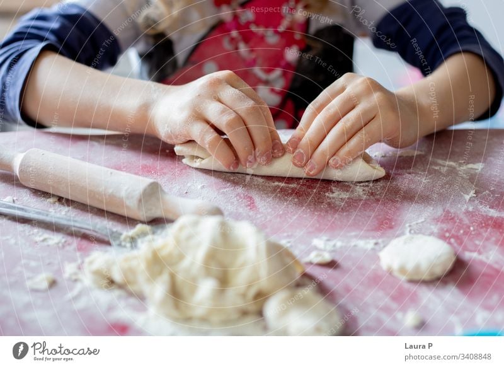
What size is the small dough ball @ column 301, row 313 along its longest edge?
53 millimetres

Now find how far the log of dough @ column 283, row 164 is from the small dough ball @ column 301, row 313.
172 millimetres

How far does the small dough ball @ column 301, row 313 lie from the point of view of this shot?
461 millimetres

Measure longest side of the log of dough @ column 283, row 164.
185 millimetres

